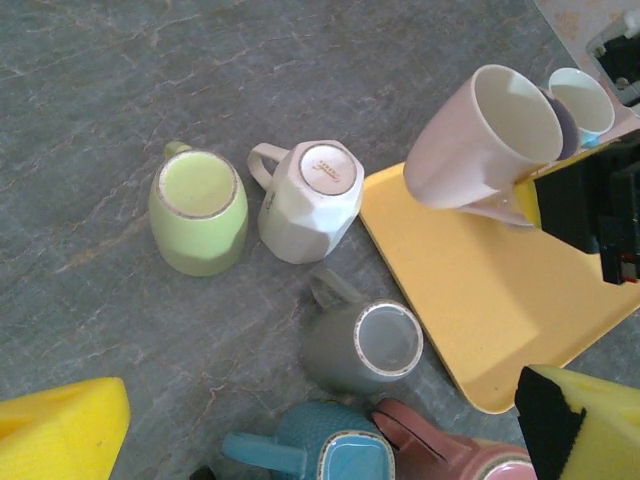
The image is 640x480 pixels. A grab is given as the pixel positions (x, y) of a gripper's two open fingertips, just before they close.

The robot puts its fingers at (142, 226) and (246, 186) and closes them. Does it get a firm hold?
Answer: Yes

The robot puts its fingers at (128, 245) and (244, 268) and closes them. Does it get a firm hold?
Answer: No

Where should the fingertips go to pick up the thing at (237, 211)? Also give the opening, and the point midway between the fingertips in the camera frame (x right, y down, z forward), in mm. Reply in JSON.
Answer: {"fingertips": [[138, 213], [258, 207]], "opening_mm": 90, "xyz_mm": [-89, -24, 305]}

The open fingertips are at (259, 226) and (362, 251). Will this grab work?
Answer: No

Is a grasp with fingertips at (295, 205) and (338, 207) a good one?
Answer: No

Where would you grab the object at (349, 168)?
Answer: [[264, 170], [362, 220]]

